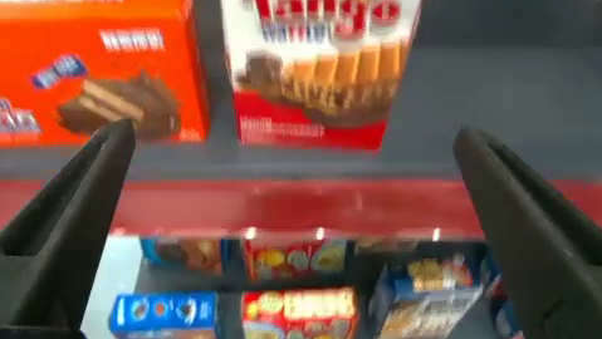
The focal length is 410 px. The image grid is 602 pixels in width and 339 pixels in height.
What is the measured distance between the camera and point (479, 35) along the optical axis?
39.3 centimetres

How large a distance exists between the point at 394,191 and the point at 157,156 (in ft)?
0.537

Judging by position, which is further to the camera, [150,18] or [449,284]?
[449,284]

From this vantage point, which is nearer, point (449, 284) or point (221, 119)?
point (221, 119)

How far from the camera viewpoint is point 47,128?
270 mm

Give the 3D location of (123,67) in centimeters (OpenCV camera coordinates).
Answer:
(-10.5, -6.1, 23.2)

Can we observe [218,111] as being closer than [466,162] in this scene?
No

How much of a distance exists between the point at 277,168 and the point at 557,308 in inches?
8.16

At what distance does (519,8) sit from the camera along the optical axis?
0.426 meters

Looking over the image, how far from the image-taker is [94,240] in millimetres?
94

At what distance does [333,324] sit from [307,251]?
0.110 metres

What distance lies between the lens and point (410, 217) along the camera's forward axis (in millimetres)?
285

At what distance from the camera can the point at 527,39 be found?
1.279 feet

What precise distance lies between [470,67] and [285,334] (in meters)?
0.405

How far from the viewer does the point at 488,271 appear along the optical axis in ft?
2.085

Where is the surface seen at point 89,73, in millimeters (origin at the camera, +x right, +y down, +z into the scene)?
(-127, -58, 234)

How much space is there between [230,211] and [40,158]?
14.3 centimetres

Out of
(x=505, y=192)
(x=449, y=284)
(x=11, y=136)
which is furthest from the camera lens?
(x=449, y=284)

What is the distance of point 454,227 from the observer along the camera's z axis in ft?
0.954

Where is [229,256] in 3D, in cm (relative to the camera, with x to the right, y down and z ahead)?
(-11.7, 14.1, 66.2)

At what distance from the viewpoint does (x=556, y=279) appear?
0.278 feet

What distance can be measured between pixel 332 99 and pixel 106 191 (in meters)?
0.171

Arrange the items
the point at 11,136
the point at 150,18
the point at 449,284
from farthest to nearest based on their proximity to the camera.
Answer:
the point at 449,284
the point at 11,136
the point at 150,18
